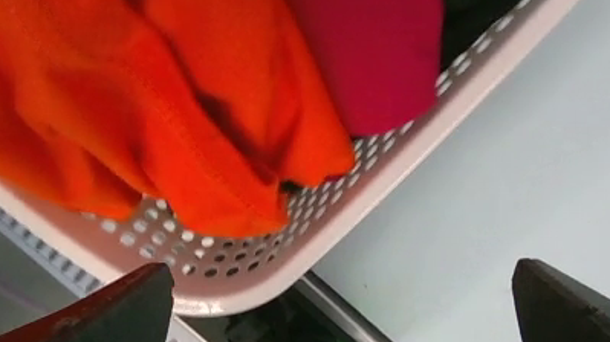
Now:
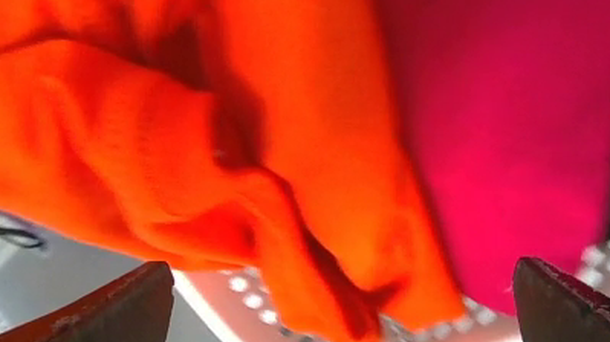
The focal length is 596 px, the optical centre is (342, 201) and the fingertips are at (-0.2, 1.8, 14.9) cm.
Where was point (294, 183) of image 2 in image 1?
[176, 35]
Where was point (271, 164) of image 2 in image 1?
[152, 12]
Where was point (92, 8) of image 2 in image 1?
out of view
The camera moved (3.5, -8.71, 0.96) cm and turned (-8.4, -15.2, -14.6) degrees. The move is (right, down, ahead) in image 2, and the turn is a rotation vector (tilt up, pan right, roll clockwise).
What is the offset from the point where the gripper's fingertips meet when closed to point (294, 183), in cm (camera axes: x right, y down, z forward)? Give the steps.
Match in image 1: (176, 35)
Lens distortion: small
Without the rotation = (176, 35) rotated by (8.4, 15.2, 14.6) degrees = (391, -75)
Disparity in y = -75 − 183 = -258 px
Pixels from centre = -75 − 201 = -276 px
Depth = (focal length × move down − pixels from centre × move ahead) / disparity = (596 × (-8.71) − (-276) × 0.96) / (-258) = (-5191.16 − (-264.96)) / (-258) = -4926.2 / (-258) = 19.1 cm
Right of the camera = (x − centre x) × depth / focal length = (294 − 342) × 19.1 / 596 = -1.5 cm
Down from the camera = (y − centre y) × depth / focal length = (183 − 201) × 19.1 / 596 = -0.6 cm
Offset = (right, down, depth) − fingertips = (-1.5, -0.6, 19.1) − (-0.2, 1.8, 14.9) = (-1.3, -2.4, 4.2) cm
Between the fingers? no
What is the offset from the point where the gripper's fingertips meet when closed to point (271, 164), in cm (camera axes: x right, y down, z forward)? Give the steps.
Match in image 1: (152, 12)
Lens distortion: small
Without the rotation = (152, 12) rotated by (8.4, 15.2, 14.6) degrees = (374, -103)
Disparity in y = -103 − 164 = -267 px
Pixels from centre = -103 − 201 = -304 px
Depth = (focal length × move down − pixels from centre × move ahead) / disparity = (596 × (-8.71) − (-304) × 0.96) / (-267) = (-5191.16 − (-291.84)) / (-267) = -4899.32 / (-267) = 18.3 cm
Right of the camera = (x − centre x) × depth / focal length = (271 − 342) × 18.3 / 596 = -2.2 cm
Down from the camera = (y − centre y) × depth / focal length = (164 − 201) × 18.3 / 596 = -1.1 cm
Offset = (right, down, depth) − fingertips = (-2.2, -1.1, 18.3) − (-0.2, 1.8, 14.9) = (-2.0, -2.9, 3.4) cm
Between the fingers? no
